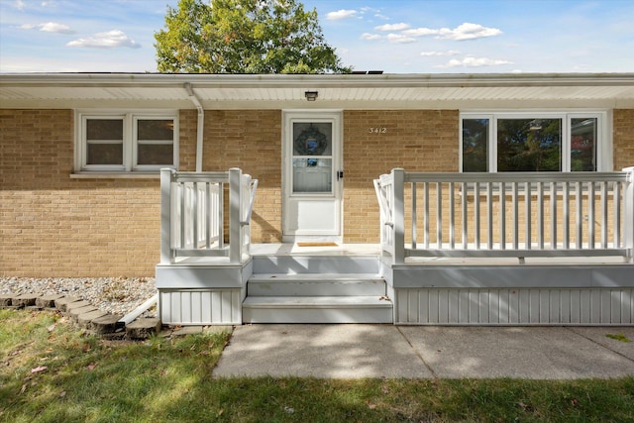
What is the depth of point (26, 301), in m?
4.406
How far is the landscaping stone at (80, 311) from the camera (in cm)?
394.1
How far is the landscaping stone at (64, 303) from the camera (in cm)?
427.7
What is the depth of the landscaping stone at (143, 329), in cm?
355.2
